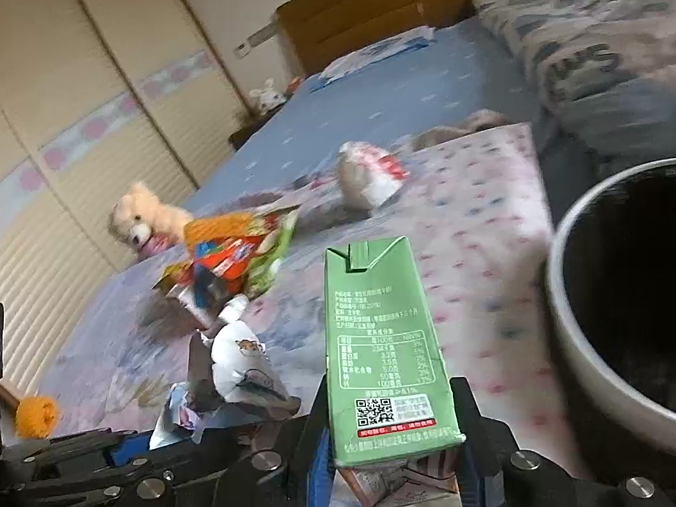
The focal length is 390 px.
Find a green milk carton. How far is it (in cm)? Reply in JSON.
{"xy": [398, 436], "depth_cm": 8.8}
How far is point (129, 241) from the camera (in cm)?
65.3
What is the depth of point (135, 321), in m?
0.47
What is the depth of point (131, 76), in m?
1.59
